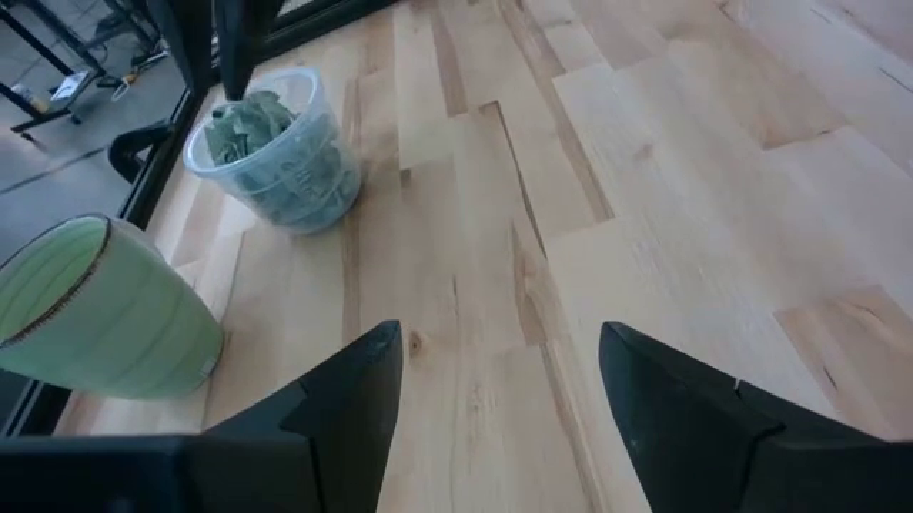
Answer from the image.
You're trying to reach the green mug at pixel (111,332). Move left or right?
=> left
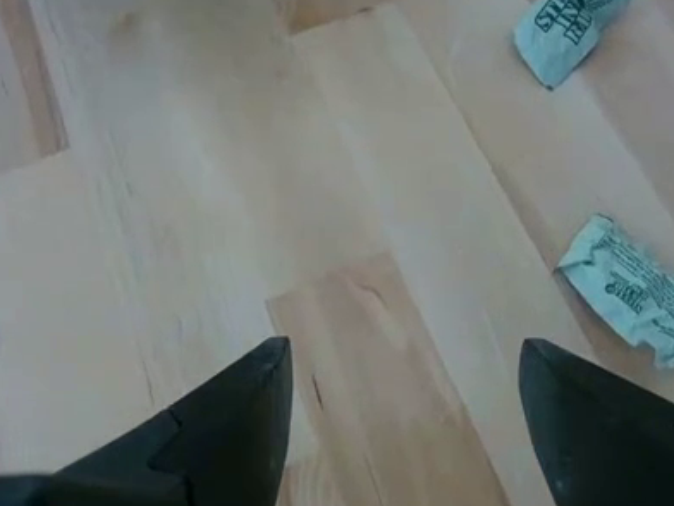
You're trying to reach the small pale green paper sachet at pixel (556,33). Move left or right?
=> right
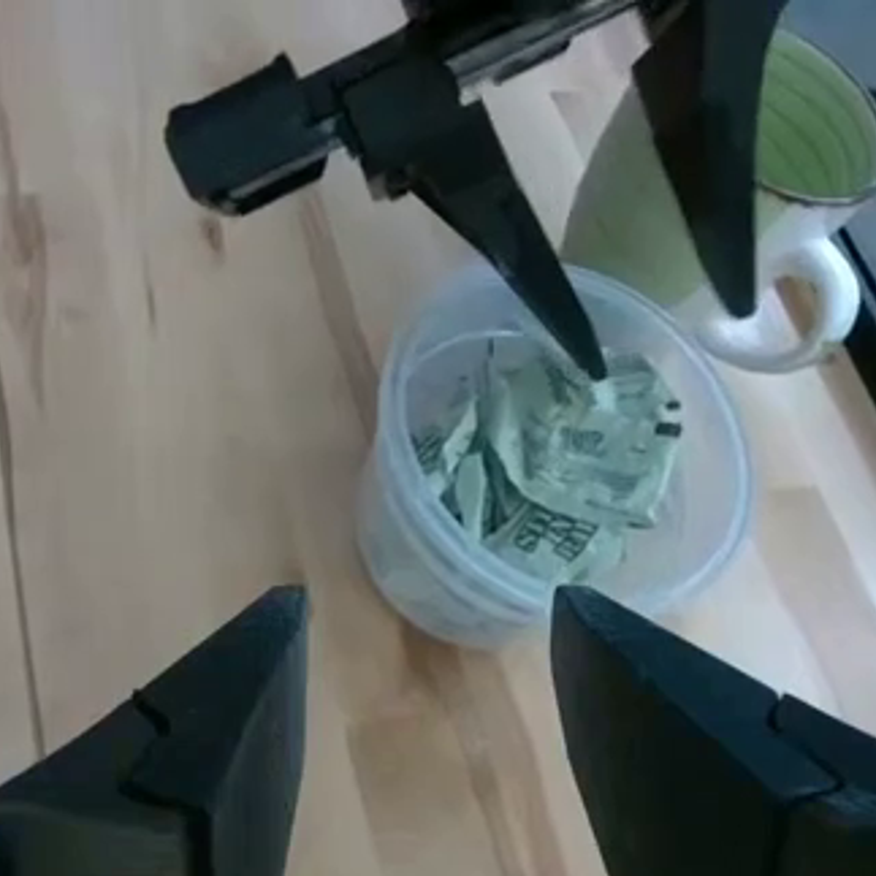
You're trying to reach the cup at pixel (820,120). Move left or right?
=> right
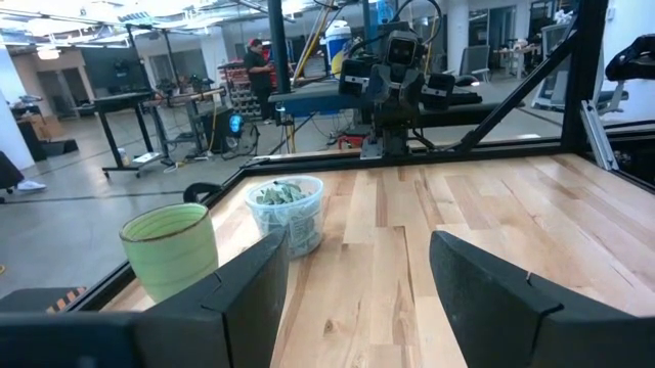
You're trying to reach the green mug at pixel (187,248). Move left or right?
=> left
